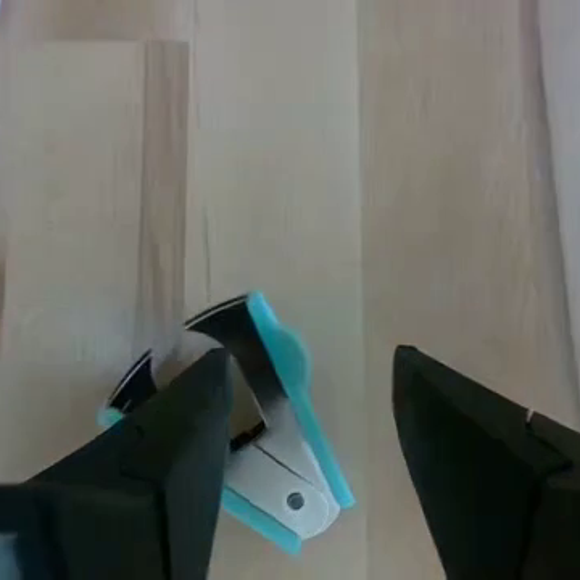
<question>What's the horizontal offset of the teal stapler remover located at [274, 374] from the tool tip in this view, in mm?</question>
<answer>left by 10 mm</answer>
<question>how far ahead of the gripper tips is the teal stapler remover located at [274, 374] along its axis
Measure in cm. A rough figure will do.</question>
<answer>1 cm</answer>
